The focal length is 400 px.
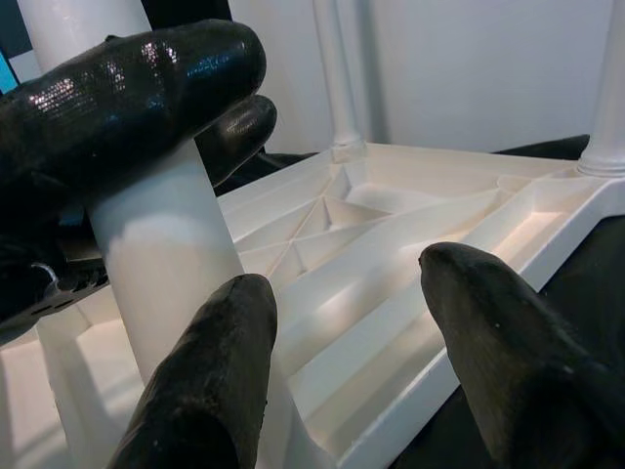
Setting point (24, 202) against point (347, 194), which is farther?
point (347, 194)

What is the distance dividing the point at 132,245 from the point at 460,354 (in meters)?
0.08

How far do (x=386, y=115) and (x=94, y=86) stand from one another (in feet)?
2.03

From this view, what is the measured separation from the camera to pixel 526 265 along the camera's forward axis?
24.8 cm

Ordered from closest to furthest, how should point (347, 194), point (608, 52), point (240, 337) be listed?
1. point (240, 337)
2. point (608, 52)
3. point (347, 194)

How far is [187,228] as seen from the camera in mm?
98

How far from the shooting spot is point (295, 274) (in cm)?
32.7

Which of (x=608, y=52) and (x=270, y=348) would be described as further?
(x=608, y=52)

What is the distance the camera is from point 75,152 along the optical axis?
0.08 meters

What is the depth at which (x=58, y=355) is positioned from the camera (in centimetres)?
26.8

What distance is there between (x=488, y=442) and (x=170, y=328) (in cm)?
7.2

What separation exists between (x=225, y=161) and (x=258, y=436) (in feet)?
0.26

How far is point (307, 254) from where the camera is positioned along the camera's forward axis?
13.81 inches

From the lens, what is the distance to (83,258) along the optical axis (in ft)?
0.34

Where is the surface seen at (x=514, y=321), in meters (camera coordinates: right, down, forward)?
(0.032, 0.015, 0.063)

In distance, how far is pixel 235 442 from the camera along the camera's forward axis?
60mm

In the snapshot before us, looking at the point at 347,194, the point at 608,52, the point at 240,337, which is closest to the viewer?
the point at 240,337

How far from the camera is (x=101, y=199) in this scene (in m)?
0.09

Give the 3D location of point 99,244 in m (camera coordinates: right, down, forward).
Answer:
(-0.053, 0.004, 0.097)

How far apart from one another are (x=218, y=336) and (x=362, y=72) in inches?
25.80

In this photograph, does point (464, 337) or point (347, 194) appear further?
point (347, 194)

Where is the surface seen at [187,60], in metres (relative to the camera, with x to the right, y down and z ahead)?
(-0.025, -0.033, 0.077)

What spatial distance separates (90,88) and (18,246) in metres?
0.04
